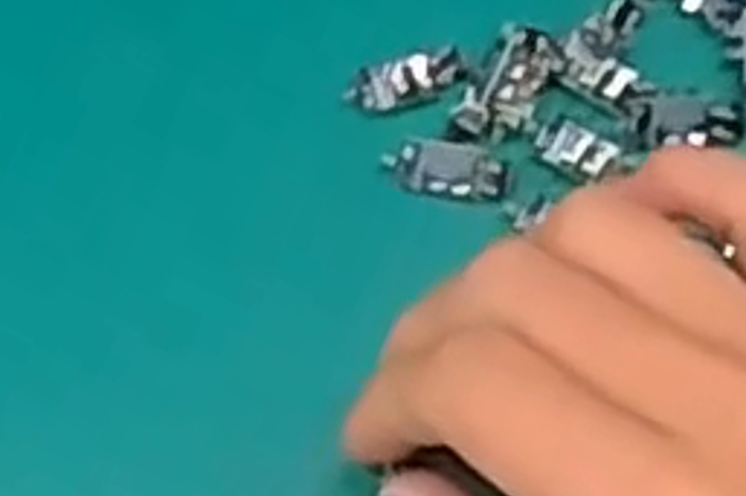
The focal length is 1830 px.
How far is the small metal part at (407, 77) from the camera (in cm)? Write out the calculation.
Endpoints: (346, 102), (468, 63)
Actual span ~ 2.7 cm
Apparent span = sqrt((468 - 346)**2 + (102 - 63)**2) = 128 px
Depth = focal length * actual span / apparent span = 1830 * 2.7 / 128 = 38.6 cm
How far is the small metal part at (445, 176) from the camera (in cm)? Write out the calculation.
Endpoints: (381, 164), (509, 176)
Actual span ~ 2.7 cm
Apparent span = sqrt((509 - 381)**2 + (176 - 164)**2) = 129 px
Depth = focal length * actual span / apparent span = 1830 * 2.7 / 129 = 38.3 cm
